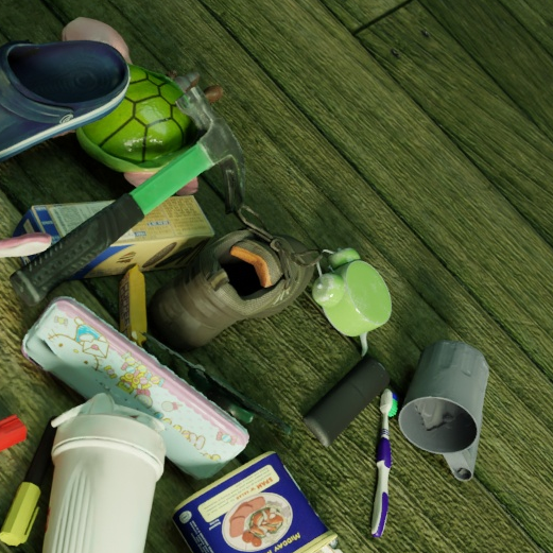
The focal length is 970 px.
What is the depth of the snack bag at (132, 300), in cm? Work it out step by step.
Edges: (135, 265), (135, 342)
Real size across the line of sight: about 7.6 cm
Size in pixels = 342 - 265 = 77 px
Distance = focal length * real size / size in pixels = 970 * 7.6 / 77 = 95.7 cm
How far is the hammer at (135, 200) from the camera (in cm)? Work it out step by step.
Edges: (211, 95), (18, 298)
Real size across the line of sight: about 26.9 cm
Size in pixels = sqrt((211 - 18)^2 + (298 - 95)^2) = 280 px
Distance = focal length * real size / size in pixels = 970 * 26.9 / 280 = 93.2 cm
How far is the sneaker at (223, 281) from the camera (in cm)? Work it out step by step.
Edges: (149, 326), (319, 251)
Real size across the line of sight: about 19.0 cm
Size in pixels = sqrt((319 - 149)^2 + (326 - 251)^2) = 186 px
Distance = focal length * real size / size in pixels = 970 * 19.0 / 186 = 99.1 cm
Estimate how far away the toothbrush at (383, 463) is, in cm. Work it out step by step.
Edges: (390, 389), (378, 537)
Real size across the line of sight: about 15.8 cm
Size in pixels = sqrt((390 - 378)^2 + (537 - 389)^2) = 148 px
Distance = focal length * real size / size in pixels = 970 * 15.8 / 148 = 103.6 cm
